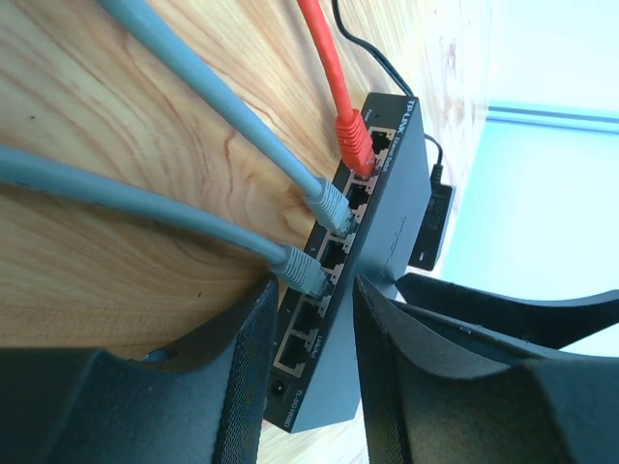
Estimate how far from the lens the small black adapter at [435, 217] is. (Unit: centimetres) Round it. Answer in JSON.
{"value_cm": 31}
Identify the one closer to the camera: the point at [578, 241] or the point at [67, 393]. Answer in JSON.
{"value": "point at [67, 393]"}
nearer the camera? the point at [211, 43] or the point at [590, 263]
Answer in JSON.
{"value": "point at [211, 43]"}
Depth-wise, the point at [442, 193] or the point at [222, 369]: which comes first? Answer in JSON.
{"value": "point at [222, 369]"}
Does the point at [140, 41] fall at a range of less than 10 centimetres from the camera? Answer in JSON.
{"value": true}
